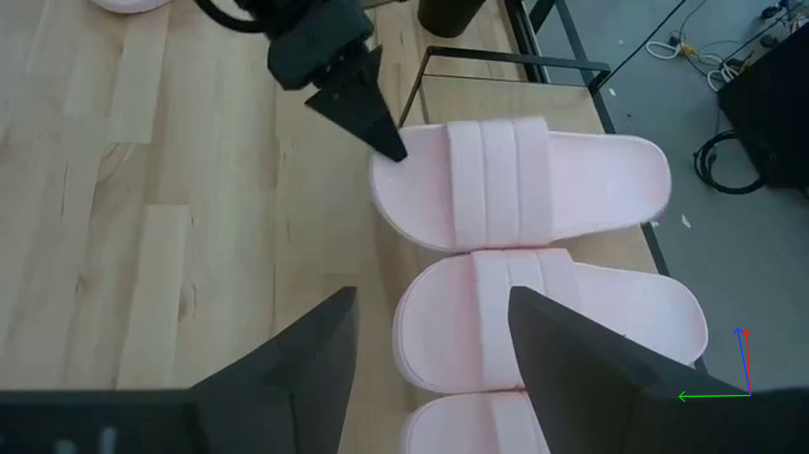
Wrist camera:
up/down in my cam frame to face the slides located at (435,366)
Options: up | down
down
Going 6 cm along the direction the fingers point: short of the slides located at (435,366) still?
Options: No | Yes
Yes
